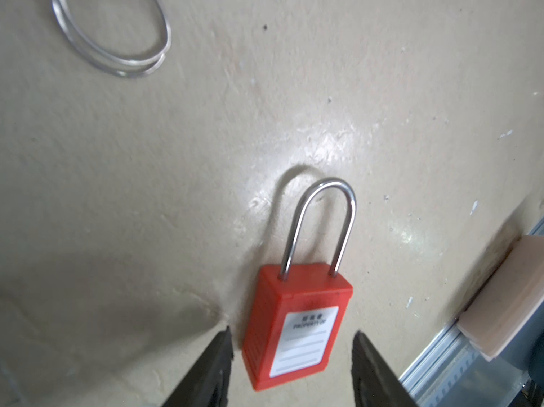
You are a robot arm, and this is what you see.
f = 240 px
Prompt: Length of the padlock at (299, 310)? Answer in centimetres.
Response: 8.9

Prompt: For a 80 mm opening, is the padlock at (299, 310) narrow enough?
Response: yes

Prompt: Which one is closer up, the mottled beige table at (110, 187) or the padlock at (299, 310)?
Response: mottled beige table

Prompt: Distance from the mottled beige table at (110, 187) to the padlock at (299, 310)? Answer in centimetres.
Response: 7.5

